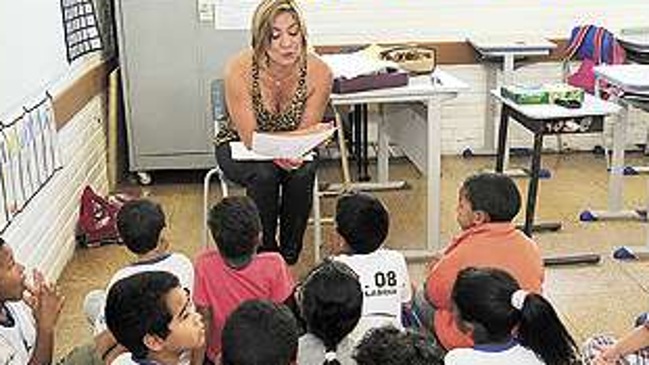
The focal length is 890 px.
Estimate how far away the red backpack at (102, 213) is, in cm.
449.6
